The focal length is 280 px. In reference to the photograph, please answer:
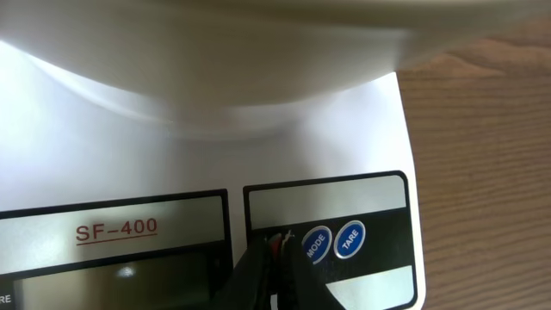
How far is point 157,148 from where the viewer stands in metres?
0.092

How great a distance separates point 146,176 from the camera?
0.090 m

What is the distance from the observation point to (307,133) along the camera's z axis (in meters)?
0.107

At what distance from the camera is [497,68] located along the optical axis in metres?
0.173

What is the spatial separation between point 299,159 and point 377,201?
0.119 ft

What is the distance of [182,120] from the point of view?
0.096 m

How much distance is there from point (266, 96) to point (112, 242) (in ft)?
0.232

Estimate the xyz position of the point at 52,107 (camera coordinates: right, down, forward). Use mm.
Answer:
(-71, -15, 87)

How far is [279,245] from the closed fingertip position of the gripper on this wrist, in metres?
0.004

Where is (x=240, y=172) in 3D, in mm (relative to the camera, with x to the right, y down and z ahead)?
(-13, 6, 98)

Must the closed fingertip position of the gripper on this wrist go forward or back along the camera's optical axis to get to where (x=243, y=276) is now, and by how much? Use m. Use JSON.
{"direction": "back", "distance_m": 0.029}

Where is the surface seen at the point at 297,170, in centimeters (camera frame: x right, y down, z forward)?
(0.7, 0.6, 10.3)

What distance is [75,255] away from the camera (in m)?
0.081

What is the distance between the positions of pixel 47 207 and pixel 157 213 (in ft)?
0.098

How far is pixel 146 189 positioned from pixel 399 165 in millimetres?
96

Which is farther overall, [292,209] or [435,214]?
[435,214]

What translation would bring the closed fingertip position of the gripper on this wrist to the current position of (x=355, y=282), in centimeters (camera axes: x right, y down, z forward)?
(3.0, 1.5, 1.1)

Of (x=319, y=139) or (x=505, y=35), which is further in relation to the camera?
(x=505, y=35)

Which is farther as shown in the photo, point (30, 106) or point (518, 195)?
point (518, 195)

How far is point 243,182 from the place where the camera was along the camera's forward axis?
9.7 centimetres

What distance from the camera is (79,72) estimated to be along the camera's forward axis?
3.56 inches

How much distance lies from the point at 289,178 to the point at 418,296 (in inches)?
2.90

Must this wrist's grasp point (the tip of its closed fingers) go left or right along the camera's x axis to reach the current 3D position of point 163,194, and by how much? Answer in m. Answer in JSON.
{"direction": "left", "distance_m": 0.036}

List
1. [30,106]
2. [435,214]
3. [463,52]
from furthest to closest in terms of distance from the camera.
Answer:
[463,52]
[435,214]
[30,106]

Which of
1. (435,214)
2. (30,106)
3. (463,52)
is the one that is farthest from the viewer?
(463,52)

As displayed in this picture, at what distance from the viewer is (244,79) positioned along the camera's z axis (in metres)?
0.103

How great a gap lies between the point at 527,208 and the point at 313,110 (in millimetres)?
145
